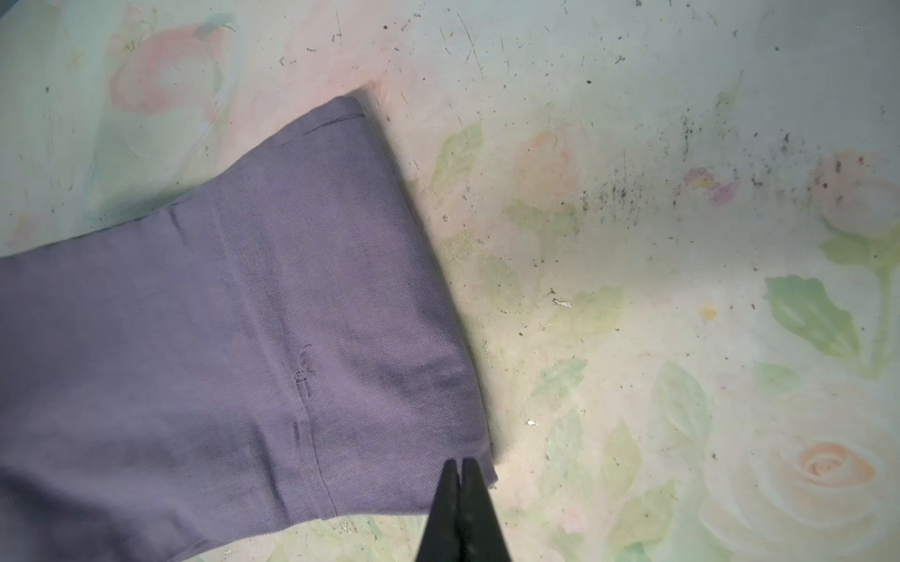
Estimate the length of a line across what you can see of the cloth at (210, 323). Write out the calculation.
Actual size ≈ 26.2 cm
Edge pixels: (186, 197), (252, 534)
Apparent size = √((252 − 186)² + (534 − 197)²) = 343 px
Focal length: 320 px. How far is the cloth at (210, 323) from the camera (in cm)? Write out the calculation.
Depth = focal length × actual size ÷ apparent size = 320 × 26.2 ÷ 343 = 24.4 cm
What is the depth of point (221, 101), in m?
0.292
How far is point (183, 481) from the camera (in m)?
0.252
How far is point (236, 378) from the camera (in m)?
0.246
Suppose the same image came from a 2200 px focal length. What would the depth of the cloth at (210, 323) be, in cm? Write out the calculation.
Depth = focal length × actual size ÷ apparent size = 2200 × 26.2 ÷ 343 = 168.0 cm
